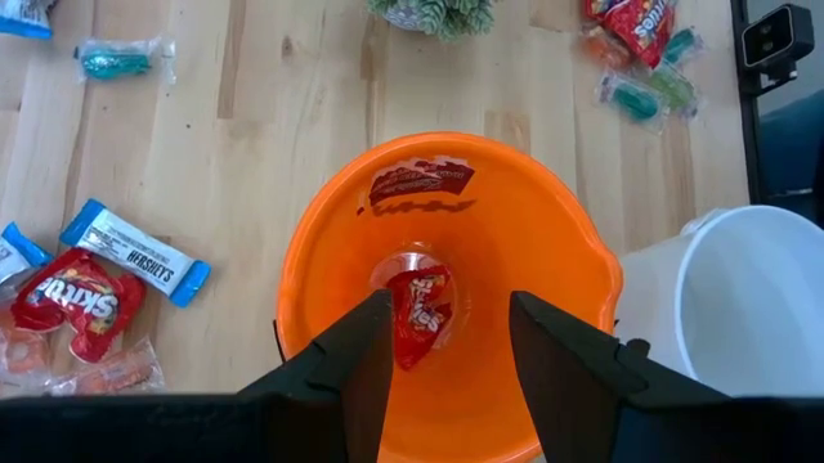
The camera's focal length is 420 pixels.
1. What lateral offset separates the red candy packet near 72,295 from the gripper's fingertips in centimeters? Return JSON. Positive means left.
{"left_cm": 22.9}
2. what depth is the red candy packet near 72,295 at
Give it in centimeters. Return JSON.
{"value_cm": 26.2}
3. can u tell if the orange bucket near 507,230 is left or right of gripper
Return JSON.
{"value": "right"}
